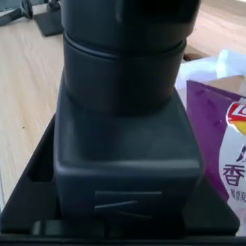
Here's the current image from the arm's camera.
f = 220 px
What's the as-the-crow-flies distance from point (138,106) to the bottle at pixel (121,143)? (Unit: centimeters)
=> 1.2 centimeters.
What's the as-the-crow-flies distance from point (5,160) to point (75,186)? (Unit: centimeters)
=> 30.3 centimeters.
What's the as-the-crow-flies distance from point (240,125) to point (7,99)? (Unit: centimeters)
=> 40.5 centimeters.
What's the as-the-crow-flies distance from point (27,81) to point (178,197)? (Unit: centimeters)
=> 49.0 centimeters.
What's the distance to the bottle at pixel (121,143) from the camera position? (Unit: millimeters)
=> 62 millimeters.
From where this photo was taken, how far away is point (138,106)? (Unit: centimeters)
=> 6.7 centimeters.
